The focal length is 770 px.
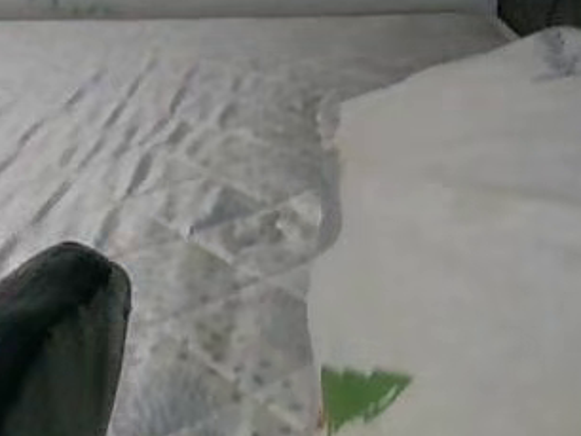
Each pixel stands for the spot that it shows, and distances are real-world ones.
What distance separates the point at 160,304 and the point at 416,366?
307mm

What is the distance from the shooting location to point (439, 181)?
379 mm

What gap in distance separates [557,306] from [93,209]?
513 mm

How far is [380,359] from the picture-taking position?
0.300m

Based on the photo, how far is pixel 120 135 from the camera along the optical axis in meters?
0.874

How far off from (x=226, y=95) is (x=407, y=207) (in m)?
0.653

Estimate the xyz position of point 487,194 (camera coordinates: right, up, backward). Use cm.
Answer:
(8.9, 1.1, -34.7)

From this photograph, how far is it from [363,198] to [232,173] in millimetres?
360

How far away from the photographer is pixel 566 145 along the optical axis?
0.362 m

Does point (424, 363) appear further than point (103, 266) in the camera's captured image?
Yes

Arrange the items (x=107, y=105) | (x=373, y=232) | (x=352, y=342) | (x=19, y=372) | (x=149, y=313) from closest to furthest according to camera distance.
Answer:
(x=19, y=372)
(x=352, y=342)
(x=373, y=232)
(x=149, y=313)
(x=107, y=105)

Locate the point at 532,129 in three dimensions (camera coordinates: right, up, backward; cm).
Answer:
(12.3, 4.5, -39.1)

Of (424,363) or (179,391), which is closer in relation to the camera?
(424,363)

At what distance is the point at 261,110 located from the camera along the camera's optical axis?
0.938 metres

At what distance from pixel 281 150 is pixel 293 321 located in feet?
1.056

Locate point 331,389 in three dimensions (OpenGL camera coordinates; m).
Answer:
(0.016, -0.069, -0.306)

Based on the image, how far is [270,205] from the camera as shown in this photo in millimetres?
703

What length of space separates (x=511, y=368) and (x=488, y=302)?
37mm

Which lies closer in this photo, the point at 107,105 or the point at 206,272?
the point at 206,272

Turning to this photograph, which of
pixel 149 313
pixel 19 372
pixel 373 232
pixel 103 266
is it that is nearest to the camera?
pixel 19 372

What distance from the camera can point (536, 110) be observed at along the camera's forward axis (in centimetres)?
41.1

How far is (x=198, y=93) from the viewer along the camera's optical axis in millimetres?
1009

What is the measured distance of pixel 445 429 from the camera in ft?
0.818
